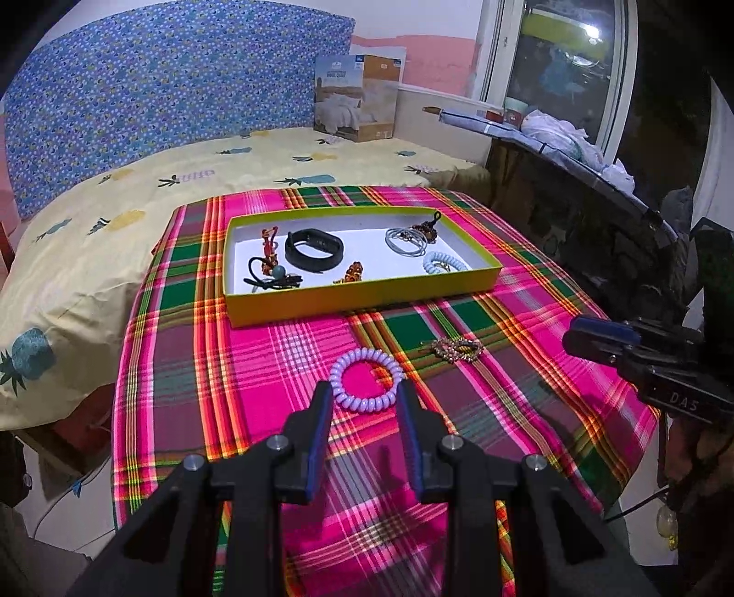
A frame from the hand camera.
Looking through the camera, the white floor seen at (369, 251) is about 0.323 meters away.
Out of the yellow pineapple-print bedspread seen at (151, 202) and the bead seen at (279, 271), closest to the camera is the bead.
The bead seen at (279, 271) and the yellow pineapple-print bedspread seen at (151, 202) sit about 0.632 meters from each other.
The white floor seen at (369, 251) and the black wristband seen at (315, 248) sit about 0.062 meters from each other.
The distance from pixel (448, 494) to pixel (383, 507) is 0.093 meters.
The z-distance from the camera to pixel (463, 130) is 1.162 meters.
